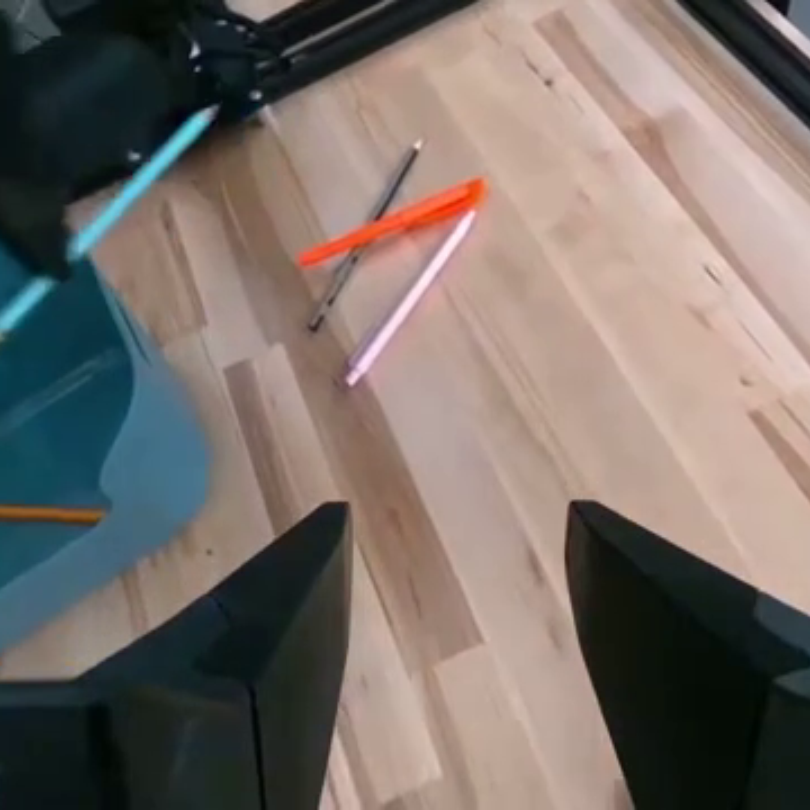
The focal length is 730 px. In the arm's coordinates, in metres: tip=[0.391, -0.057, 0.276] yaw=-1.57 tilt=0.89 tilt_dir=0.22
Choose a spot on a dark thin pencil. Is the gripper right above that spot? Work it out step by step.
Dark thin pencil: pixel (343, 271)
Where the gripper would land: (574, 719)
Gap right in the picture ≈ -0.122 m
Gap up in the picture ≈ 0.284 m
Picture right, in the arm's axes = (cos(yaw), sin(yaw)) = (cos(-1.57), sin(-1.57)) = (0.001, -1.000)
Picture up, in the arm's axes = (-sin(yaw), cos(yaw)) = (1.000, 0.001)
Move = gap right * picture right + gap up * picture up = -0.122 * (0.001, -1.000) + 0.284 * (1.000, 0.001) = (0.284, 0.122) m
New position = tip + move = (0.391, -0.057) + (0.284, 0.122) = (0.675, 0.065) m
Distance to move = sqrt(0.284^2 + 0.122^2) = 0.309 m
Lined up (within 0.02 m)? 0.309 >= 0.02, so no
